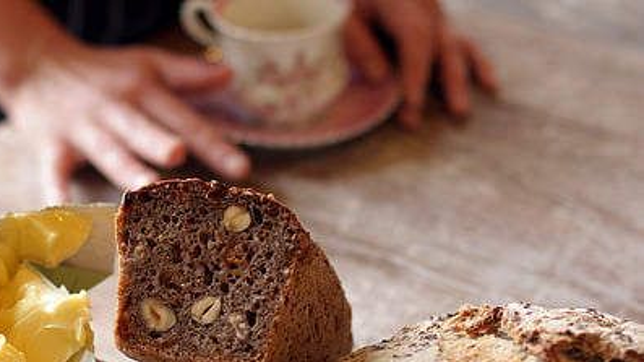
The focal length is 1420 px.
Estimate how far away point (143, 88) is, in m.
0.846
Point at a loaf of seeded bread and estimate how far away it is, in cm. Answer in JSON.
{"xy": [229, 299], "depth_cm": 56.3}
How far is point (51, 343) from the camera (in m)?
0.592
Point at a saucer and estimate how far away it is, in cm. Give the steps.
Position in the image: (313, 132)
Endpoints: (216, 125), (394, 109)
Size in the image = √((394 − 216)² + (125 − 109)²) = 179 px
True size ≈ 10.7 cm
Distance from the camera = focal length × true size ÷ size in the image = 1420 × 10.7 ÷ 179 = 84.9 cm
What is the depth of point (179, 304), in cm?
56.8
